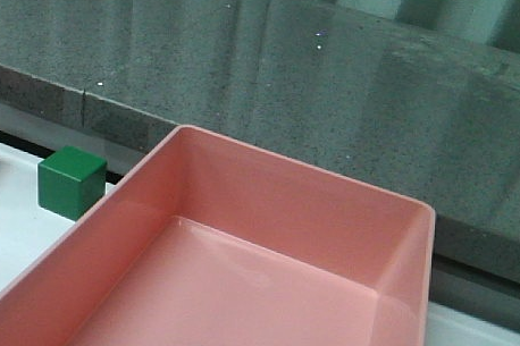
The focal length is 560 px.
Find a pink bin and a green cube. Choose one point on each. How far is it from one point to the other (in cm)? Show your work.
Pink bin: at (234, 249), depth: about 55.3 cm
Green cube: at (70, 178), depth: about 52.8 cm
Gap in the image plane: about 17.1 cm
Depth gap = 55.3 - 52.8 = 2.5 cm
Distance = sqrt(gap in the image plane^2 + depth gap^2) = sqrt(17.1^2 + 2.5^2) = 17.3 cm
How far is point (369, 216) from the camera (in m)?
0.502
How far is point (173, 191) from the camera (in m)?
0.550
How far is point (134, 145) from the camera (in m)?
0.576
